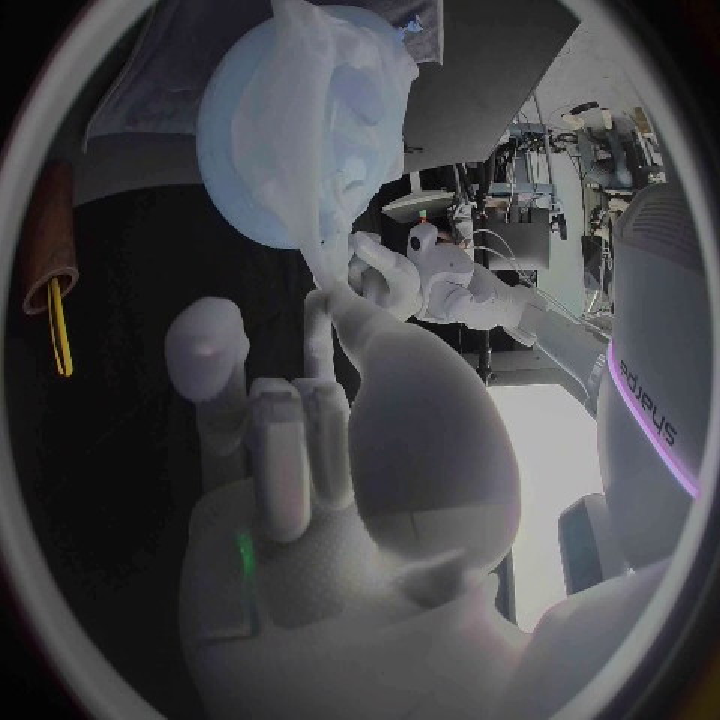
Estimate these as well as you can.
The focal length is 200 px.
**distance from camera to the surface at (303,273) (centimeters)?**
107.0

